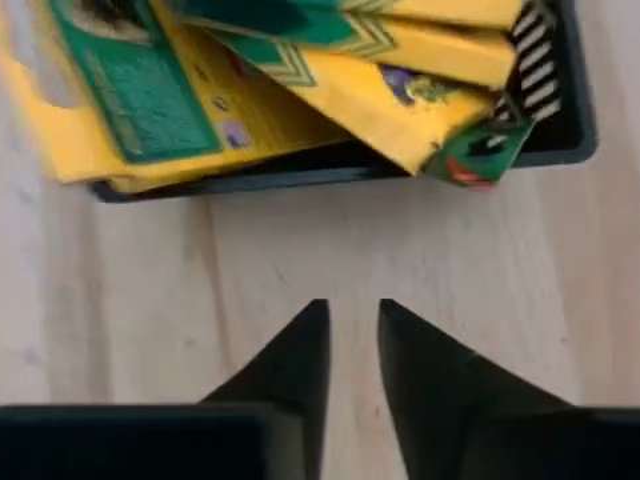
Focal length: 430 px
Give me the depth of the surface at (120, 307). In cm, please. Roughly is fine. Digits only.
17
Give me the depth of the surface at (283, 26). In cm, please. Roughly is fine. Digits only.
12
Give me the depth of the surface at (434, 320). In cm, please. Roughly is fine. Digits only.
18
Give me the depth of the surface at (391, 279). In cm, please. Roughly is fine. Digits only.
18
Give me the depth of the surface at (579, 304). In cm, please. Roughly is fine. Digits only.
18
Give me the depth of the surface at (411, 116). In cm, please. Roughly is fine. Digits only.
12
